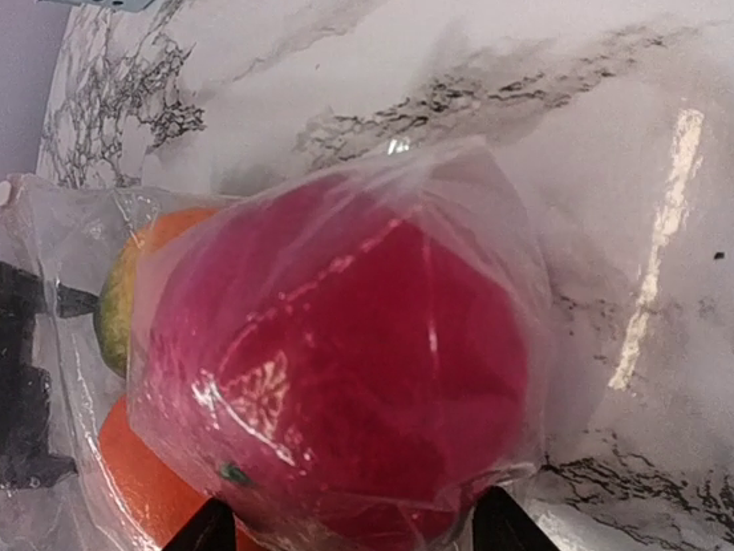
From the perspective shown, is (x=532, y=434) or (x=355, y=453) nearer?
(x=355, y=453)

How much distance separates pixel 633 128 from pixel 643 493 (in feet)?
0.27

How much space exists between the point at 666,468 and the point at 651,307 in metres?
0.04

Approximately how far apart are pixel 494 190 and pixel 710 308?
5.8cm

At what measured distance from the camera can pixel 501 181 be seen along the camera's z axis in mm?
109

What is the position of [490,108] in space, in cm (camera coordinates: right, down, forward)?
(3.2, -4.4, 11.2)

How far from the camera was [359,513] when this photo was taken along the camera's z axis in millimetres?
75

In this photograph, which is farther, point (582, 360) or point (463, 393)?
point (582, 360)

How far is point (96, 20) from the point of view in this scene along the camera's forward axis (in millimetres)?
379

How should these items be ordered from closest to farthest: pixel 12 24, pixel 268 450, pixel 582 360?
pixel 268 450 < pixel 582 360 < pixel 12 24

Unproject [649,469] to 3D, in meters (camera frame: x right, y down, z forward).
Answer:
(0.065, 0.043, 0.084)

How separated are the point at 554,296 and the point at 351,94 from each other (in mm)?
91

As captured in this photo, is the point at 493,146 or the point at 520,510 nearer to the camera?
the point at 520,510

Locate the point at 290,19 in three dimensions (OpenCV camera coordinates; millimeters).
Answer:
(-30, -104, 164)

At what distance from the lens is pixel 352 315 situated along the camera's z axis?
73 mm

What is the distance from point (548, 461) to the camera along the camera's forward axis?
100 mm

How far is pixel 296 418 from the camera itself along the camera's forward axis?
2.80 inches

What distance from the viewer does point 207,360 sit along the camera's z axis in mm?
74

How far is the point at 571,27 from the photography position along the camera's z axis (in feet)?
0.31

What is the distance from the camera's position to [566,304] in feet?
0.33

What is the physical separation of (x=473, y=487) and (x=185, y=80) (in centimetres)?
23.6

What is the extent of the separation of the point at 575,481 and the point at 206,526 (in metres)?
0.08

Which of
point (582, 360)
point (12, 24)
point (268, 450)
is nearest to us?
point (268, 450)
